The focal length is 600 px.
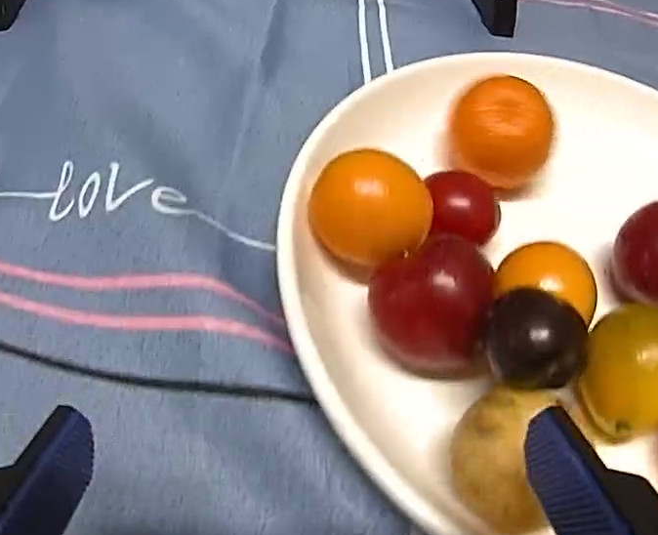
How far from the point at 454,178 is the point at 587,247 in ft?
0.232

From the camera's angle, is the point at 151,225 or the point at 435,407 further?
the point at 151,225

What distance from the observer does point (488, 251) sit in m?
0.221

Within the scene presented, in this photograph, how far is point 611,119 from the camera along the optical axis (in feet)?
0.875

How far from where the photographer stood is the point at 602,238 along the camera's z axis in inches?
9.20

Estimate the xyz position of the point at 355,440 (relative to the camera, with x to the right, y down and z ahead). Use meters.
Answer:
(0.007, 0.041, 0.138)

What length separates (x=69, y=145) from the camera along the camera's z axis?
24.2 centimetres

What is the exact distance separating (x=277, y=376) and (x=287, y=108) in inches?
5.72

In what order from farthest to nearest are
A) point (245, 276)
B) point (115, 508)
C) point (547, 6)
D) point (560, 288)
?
point (547, 6) → point (245, 276) → point (560, 288) → point (115, 508)

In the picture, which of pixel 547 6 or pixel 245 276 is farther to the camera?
pixel 547 6

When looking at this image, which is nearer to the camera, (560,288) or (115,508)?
(115,508)

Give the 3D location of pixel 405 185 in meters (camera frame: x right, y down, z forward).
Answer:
(0.024, -0.025, 0.184)

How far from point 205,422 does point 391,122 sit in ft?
0.456

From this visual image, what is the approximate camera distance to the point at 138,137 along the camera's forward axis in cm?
24.5

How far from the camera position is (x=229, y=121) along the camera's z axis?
10.23 inches

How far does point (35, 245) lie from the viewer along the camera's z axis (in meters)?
0.207

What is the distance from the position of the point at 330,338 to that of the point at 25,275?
114 millimetres

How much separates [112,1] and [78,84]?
9.8cm

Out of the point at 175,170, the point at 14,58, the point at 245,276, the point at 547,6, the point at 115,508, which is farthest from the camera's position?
the point at 547,6

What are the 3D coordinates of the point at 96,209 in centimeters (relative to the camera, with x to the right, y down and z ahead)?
(-8.7, -2.1, 21.2)

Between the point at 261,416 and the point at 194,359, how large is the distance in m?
0.027

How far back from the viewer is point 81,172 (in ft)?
0.750

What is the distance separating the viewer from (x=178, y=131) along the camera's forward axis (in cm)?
25.2
